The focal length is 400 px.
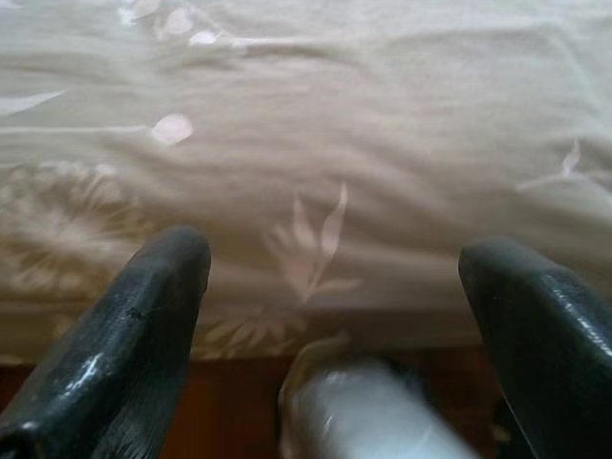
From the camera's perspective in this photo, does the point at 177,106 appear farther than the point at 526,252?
Yes

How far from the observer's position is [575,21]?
23.3 cm

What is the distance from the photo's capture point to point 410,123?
20.6 cm

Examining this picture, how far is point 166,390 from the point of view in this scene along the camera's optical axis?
7.0 centimetres

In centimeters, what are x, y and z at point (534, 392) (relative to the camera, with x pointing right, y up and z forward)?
(4.2, -3.0, 7.1)

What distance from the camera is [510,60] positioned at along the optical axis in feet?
0.725

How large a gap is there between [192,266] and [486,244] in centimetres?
7.0

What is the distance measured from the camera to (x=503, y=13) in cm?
23.3

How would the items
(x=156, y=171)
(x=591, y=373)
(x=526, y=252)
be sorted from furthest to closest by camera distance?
(x=156, y=171) > (x=526, y=252) > (x=591, y=373)

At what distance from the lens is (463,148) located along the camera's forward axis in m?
0.203

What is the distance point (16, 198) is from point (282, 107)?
0.142 meters

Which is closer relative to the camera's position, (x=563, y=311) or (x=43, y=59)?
(x=563, y=311)

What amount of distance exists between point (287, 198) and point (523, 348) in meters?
0.140

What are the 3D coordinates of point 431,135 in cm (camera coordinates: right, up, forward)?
(6.6, 5.0, 20.5)

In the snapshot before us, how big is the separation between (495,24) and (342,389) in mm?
235

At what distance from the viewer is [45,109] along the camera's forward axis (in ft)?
0.655

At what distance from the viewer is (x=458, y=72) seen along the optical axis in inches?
8.55

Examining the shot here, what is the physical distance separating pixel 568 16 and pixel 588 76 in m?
0.045

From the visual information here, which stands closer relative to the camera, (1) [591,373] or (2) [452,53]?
(1) [591,373]

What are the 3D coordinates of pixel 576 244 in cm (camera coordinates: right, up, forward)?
(14.4, -0.8, 20.4)

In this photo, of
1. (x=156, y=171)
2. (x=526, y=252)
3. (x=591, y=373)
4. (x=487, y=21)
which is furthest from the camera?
(x=487, y=21)

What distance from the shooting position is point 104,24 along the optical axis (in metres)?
0.217

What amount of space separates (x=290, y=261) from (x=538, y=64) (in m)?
0.183
